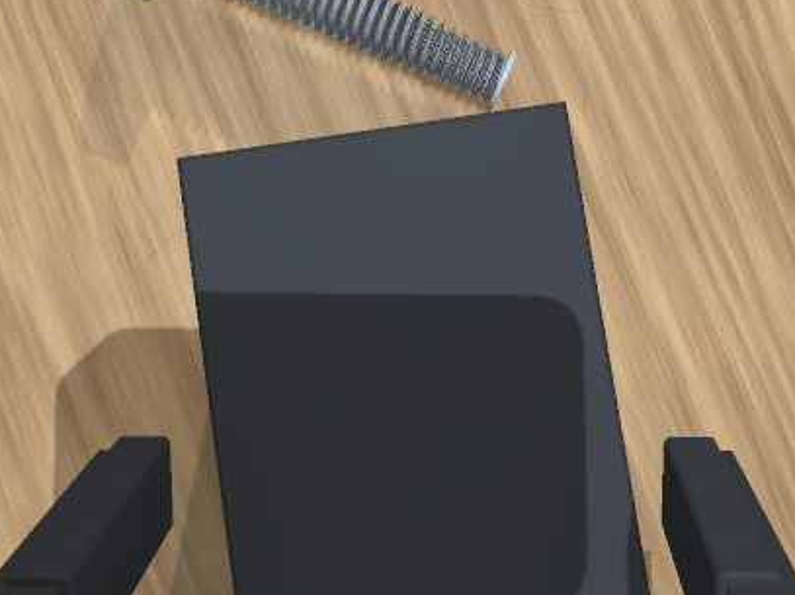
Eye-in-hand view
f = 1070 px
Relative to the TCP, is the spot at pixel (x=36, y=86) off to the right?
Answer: no
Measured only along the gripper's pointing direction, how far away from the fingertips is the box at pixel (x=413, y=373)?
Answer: Looks like 1.4cm.
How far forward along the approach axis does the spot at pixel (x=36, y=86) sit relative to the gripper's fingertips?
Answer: Approx. 11.6cm.
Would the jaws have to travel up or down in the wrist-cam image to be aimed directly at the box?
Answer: It's up.
